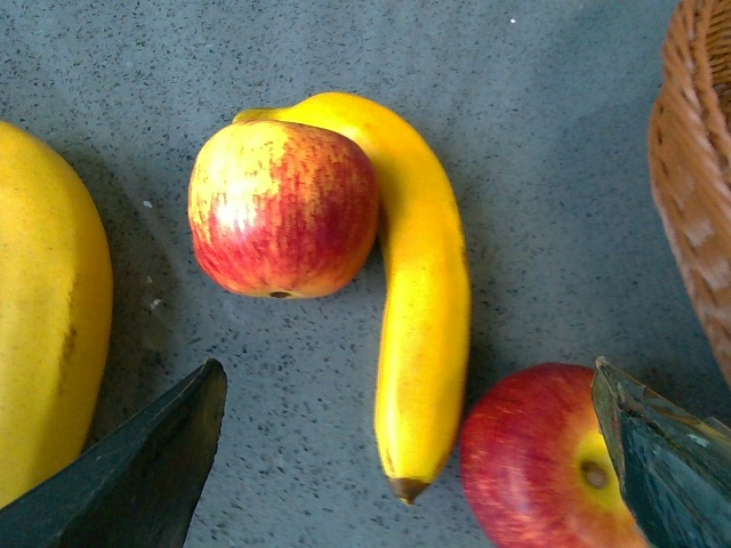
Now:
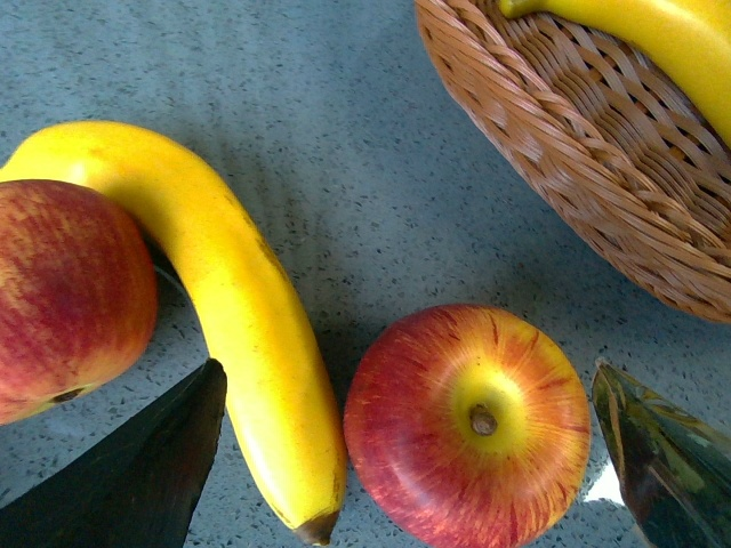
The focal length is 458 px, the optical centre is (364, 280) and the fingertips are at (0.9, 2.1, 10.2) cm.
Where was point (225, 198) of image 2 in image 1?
[450, 203]
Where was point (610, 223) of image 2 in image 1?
out of view
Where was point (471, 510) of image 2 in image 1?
[563, 536]
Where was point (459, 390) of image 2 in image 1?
[587, 441]
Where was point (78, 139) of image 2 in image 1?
[359, 112]
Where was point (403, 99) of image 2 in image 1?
[608, 182]
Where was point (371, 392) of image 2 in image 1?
[516, 406]
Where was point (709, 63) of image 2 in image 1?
out of view
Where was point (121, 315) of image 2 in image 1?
[352, 257]
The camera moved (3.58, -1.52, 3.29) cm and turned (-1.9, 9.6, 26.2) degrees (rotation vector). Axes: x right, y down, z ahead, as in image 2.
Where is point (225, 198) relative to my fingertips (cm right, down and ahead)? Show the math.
Match in image 1: (450, 203)
Lens distortion: small
Corrected for the turn = (450, 203) rotated by (1.9, -9.6, -26.2) degrees = (329, 176)
Shift in x = 329 − 225 = 104 px
Pixels from centre = 329 − 364 = -35 px
Depth = (focal length × move right − pixels from centre × move ahead) / shift = (458 × 3.58 − (-35) × 3.29) / 104 = (1639.64 − (-115.15)) / 104 = 1754.79 / 104 = 16.9 cm
Right of the camera = (x − centre x) × depth / focal length = (225 − 364) × 16.9 / 458 = -5.1 cm
Down from the camera = (y − centre y) × depth / focal length = (198 − 280) × 16.9 / 458 = -3.0 cm
Offset = (right, down, depth) − fingertips = (-5.1, -3.0, 16.9) − (0.9, 2.1, 10.2) = (-6.0, -5.1, 6.7) cm
Is that point where the fingertips would close? no
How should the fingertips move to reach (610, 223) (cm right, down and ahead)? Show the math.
Match in image 1: out of view, so can't triangulate
Depth ≈ 19.4 cm
Right of the camera = (x − centre x) × depth / focal length = (610 − 364) × 19.4 / 458 = 10.4 cm
Down from the camera = (y − centre y) × depth / focal length = (223 − 280) × 19.4 / 458 = -2.4 cm
Offset = (right, down, depth) − fingertips = (10.4, -2.4, 19.4) − (0.9, 2.1, 10.2) = (9.5, -4.5, 9.2) cm
Is that point where the fingertips would close? no
